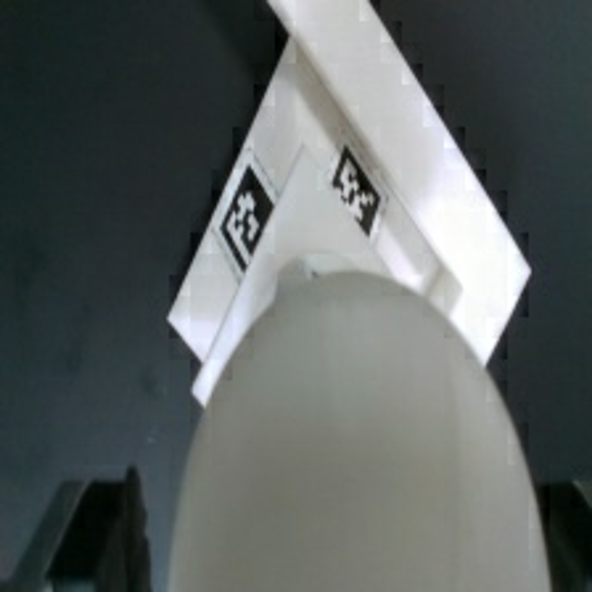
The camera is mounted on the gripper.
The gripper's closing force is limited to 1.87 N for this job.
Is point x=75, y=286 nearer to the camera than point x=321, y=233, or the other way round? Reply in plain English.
Point x=321, y=233.
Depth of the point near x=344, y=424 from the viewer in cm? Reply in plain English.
The depth is 7.1 cm.
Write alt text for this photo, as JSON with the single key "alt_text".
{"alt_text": "A smooth, pale rounded object close to the camera, in front of a white angular piece with black-and-white square markers, over a dark surface."}
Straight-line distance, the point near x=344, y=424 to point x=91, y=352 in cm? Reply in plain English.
Close to 15.7 cm.
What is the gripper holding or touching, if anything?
Apparently a smooth, pale rounded object, though contact isn't clear.
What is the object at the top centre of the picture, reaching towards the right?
It is a white angular piece with flat panels and square black-and-white markers on it.
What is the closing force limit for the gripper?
The gripper's closing force limit is 1.87 N.
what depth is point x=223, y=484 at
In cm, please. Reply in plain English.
I'd say 7.1 cm.
